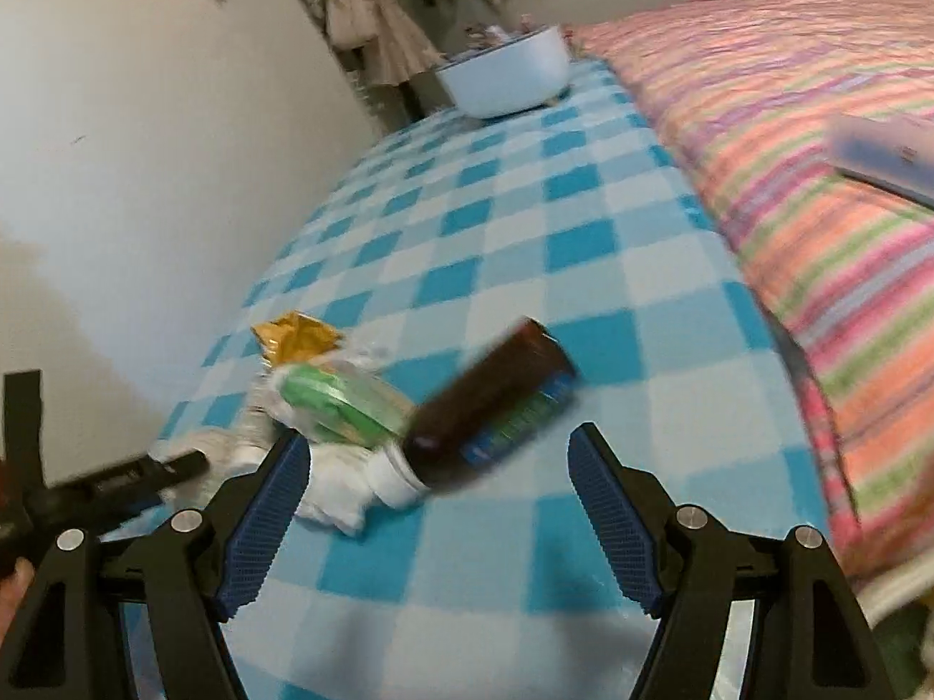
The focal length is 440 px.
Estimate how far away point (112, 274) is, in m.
0.575
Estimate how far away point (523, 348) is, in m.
0.203
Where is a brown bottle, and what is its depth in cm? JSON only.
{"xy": [501, 400], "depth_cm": 19.8}
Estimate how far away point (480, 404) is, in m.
0.199
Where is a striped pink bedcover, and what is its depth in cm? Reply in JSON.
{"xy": [739, 99], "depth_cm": 36.3}
